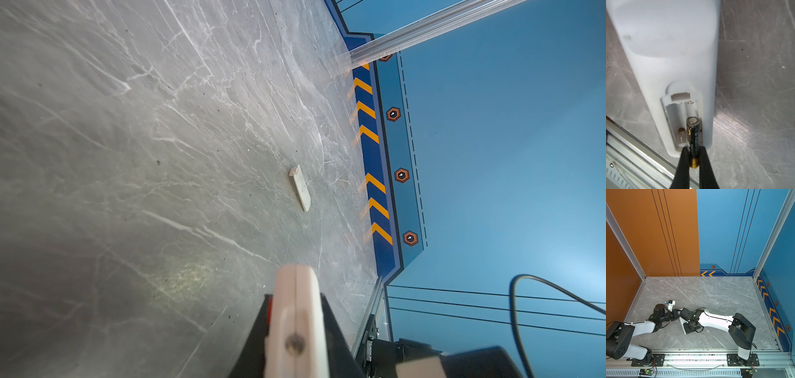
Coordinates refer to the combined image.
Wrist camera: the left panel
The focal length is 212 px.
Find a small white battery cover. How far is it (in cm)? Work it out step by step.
Location: (301, 191)
Opposite edges: (293, 167), (308, 209)
Size in pixels = sqrt((308 - 293)^2 + (209 - 167)^2) = 45 px
Real size: about 6.2 cm
Depth = focal length * real size / size in pixels = 212 * 6.2 / 45 = 29.2 cm
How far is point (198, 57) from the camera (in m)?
0.166
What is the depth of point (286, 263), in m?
0.238
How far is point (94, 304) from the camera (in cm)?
9.8
